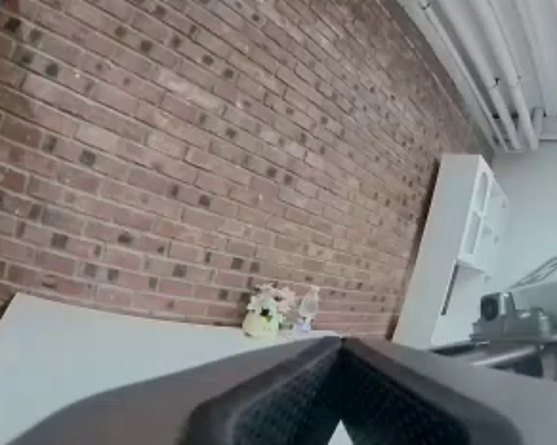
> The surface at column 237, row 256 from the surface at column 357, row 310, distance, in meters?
0.80 m
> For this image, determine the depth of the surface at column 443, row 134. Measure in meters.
1.77 m
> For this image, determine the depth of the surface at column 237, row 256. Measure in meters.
1.03 m
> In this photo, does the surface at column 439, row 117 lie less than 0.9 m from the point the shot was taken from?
no
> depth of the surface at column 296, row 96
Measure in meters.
1.06 m
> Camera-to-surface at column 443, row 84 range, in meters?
1.71 m
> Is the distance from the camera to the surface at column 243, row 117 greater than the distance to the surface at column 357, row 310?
no
